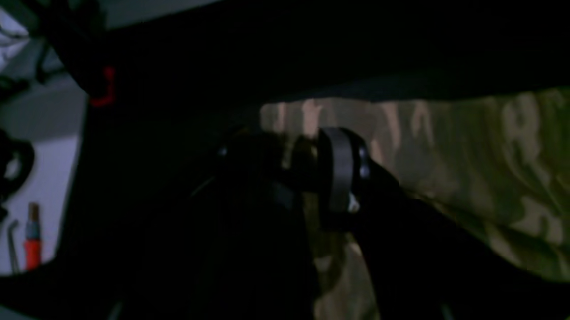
Question: For this image, is the camera closer to the t-shirt at [467, 169] or not, when compared with the red clamp at [103, 101]?
Answer: yes

Question: Which is nearest the camera out of point [405, 152] and the table at [178, 66]?
Answer: Point [405, 152] is closer to the camera.

Question: Checking: how far is the pale floor at [43, 166] from my camera right now in cm?
Answer: I'd estimate 26.8cm.

Question: Between the table at [178, 66] and the t-shirt at [467, 169], how far is it in cm?
Answer: Best guess: 30.0cm.

Question: Camera-to-point [377, 151] range in cm?
Answer: 16.3cm or so.

Question: Which is at less depth: point [71, 81] or point [554, 100]?
Answer: That's point [554, 100].

Question: Between point [457, 105] and point [32, 64], which is at greater depth?
Answer: The farther one is point [32, 64].

